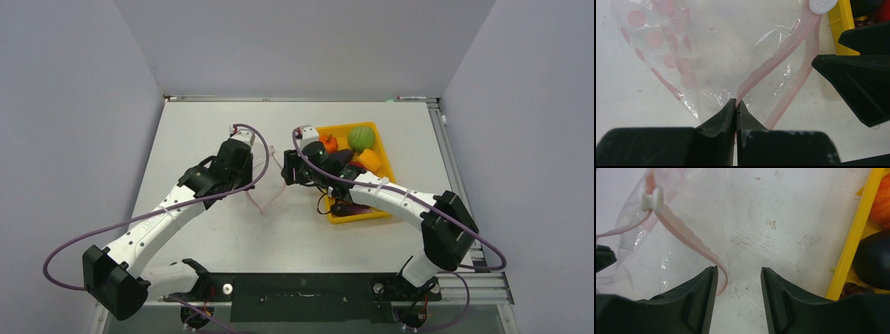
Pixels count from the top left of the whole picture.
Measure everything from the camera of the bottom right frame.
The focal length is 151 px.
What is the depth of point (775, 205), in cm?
27.7
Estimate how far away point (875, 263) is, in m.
0.17
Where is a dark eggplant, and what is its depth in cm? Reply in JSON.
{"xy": [873, 261], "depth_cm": 17.5}
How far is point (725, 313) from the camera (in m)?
0.29
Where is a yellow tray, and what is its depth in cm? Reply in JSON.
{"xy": [857, 233], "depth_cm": 18.4}
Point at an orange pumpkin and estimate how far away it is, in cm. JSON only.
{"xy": [882, 201], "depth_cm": 19.3}
